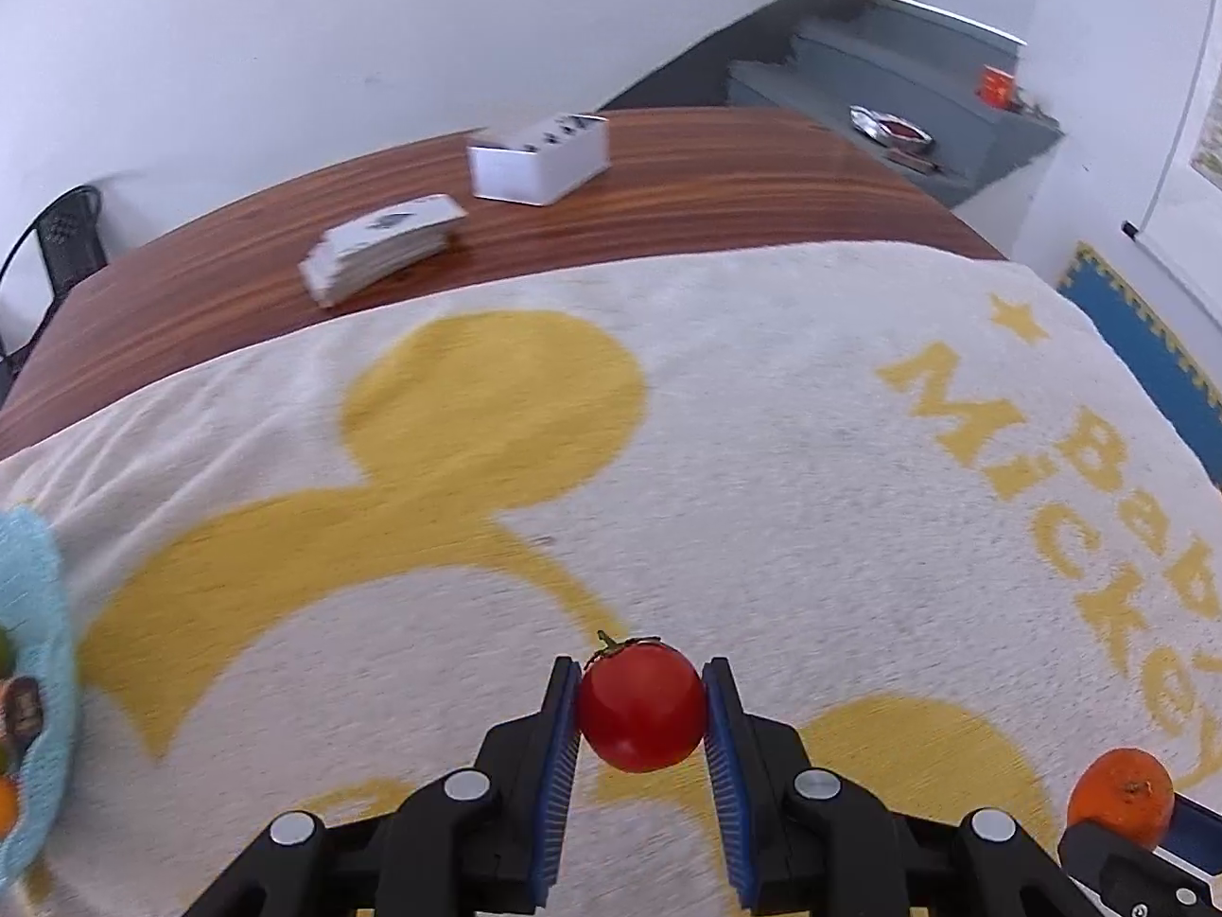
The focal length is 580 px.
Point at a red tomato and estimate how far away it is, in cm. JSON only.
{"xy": [640, 707], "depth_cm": 10.4}
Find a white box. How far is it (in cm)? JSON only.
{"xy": [546, 161], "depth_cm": 37.3}
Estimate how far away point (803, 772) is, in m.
0.077
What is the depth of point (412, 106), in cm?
129.6
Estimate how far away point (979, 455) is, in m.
0.259
